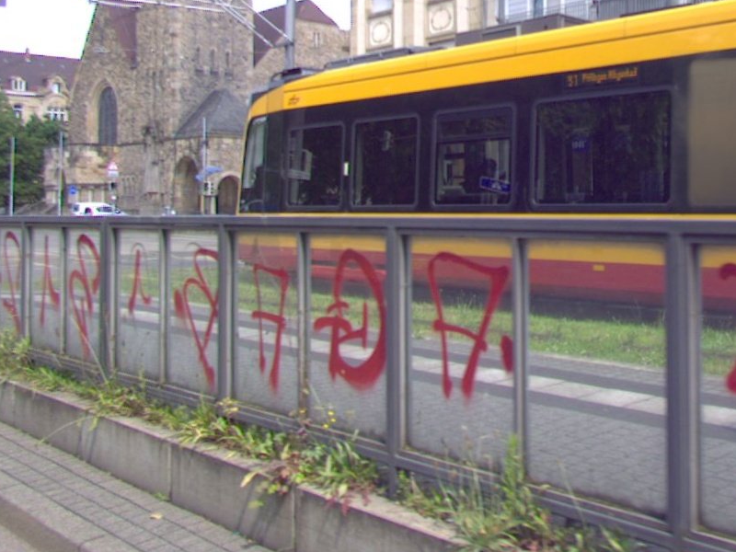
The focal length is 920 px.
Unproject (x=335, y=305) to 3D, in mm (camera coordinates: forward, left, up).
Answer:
(12676, 392, -382)

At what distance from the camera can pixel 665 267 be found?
29.7 feet

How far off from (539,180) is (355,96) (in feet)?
12.5

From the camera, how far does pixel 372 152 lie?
13116 millimetres

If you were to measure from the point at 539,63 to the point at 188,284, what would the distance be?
8307 millimetres

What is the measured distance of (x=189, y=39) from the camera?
78.5 m

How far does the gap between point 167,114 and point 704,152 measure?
73.5m

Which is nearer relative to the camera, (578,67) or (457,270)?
(578,67)

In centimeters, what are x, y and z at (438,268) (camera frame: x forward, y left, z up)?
(1192, -91, 9)

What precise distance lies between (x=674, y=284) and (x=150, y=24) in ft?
255

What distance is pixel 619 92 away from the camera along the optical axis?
367 inches

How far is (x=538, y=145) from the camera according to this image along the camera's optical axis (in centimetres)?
1038

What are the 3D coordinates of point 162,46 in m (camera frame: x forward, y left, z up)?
(79.26, 16.62, 18.46)

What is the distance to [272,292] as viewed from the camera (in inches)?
566

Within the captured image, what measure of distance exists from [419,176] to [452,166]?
3273 millimetres

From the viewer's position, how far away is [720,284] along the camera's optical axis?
28.0 feet

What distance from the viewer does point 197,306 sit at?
13335 millimetres

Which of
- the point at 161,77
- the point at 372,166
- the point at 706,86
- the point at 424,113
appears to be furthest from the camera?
the point at 161,77

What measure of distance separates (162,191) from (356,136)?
226ft

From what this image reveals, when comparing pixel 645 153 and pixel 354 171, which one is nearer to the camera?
pixel 645 153

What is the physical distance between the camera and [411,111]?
41.0 ft

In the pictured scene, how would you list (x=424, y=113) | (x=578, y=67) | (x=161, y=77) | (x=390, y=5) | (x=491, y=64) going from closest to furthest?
(x=578, y=67) < (x=491, y=64) < (x=424, y=113) < (x=390, y=5) < (x=161, y=77)
